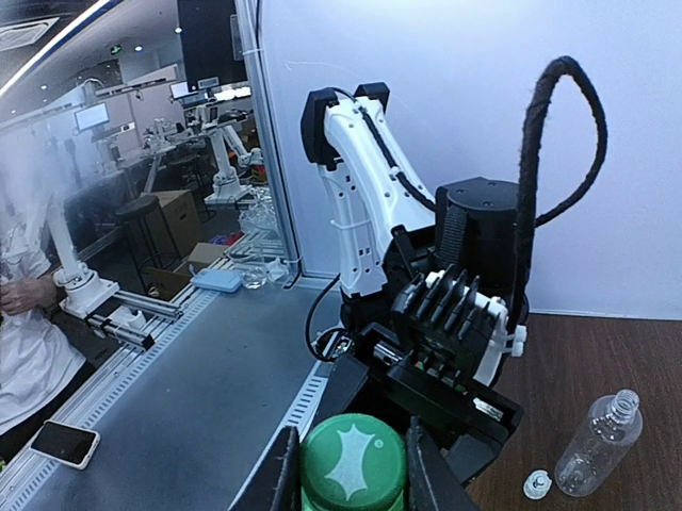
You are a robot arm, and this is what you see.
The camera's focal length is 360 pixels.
Please give distance of pixel (645, 369) from pixel (567, 42). Answer in cm. Answer: 56.2 cm
Pixel (277, 446) from pixel (514, 388), distance in cm? Answer: 52.9 cm
At what distance from the camera does pixel (431, 184) appear in cm? Answer: 64.2 cm
If I drew a straight line from pixel (412, 335) to pixel (431, 184), how long would it be in cm? Answer: 54.1 cm
Order pixel (645, 369) and pixel (277, 446) by distance to the camera: which is closest? Answer: Pixel (277, 446)
Is it more than 18 cm from the camera to pixel (567, 42)? Answer: Yes
